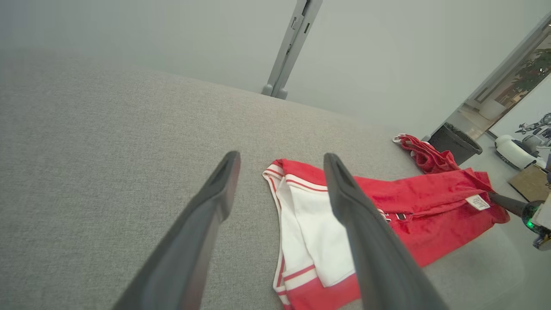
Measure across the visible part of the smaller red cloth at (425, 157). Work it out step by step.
True span ≈ 6.0 cm
Edges: (421, 168), (430, 145)
Span in pixels = sqrt((430 - 421)^2 + (168 - 145)^2) = 25 px
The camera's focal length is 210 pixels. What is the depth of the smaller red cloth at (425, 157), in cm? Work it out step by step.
Distance = focal length * true span / span in pixels = 210 * 6.0 / 25 = 50.4 cm
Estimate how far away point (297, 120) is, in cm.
44.7
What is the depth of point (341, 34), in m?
0.78
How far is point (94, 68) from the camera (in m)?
0.34
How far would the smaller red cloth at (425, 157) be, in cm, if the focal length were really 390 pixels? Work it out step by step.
Distance = focal length * true span / span in pixels = 390 * 6.0 / 25 = 93.6 cm
